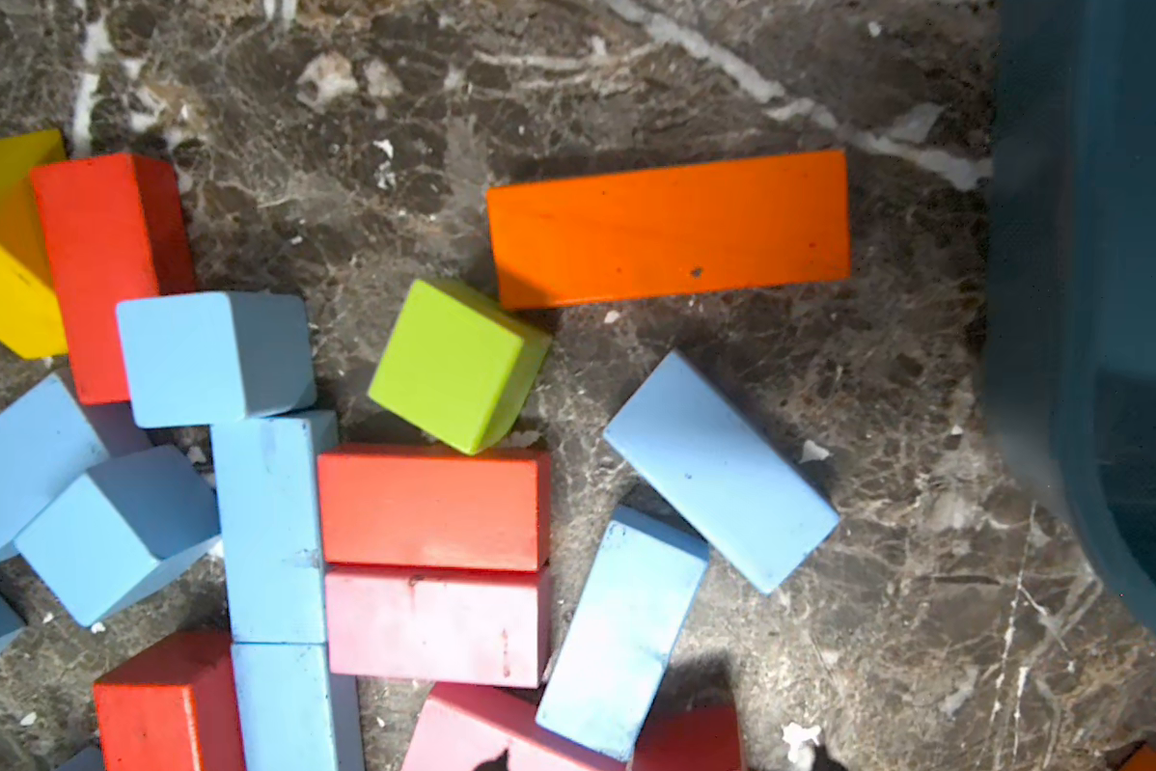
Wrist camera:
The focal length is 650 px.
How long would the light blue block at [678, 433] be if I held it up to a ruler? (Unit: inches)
2.3 inches.

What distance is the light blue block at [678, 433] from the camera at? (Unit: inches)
The depth is 6.6 inches.

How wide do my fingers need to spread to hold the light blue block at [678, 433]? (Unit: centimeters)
2.8 centimeters, roughly.

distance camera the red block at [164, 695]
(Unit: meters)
Somewhere near 0.174 meters.

